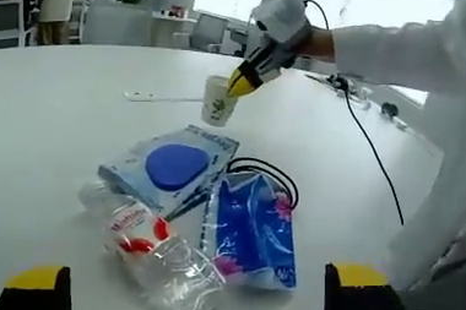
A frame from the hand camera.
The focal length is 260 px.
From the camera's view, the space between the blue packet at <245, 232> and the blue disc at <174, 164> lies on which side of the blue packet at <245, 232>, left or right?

left

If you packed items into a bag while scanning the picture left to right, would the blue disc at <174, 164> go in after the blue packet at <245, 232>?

no

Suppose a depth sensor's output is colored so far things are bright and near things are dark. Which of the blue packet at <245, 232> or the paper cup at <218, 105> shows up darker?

the blue packet

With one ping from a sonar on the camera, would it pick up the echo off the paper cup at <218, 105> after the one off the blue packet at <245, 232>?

yes

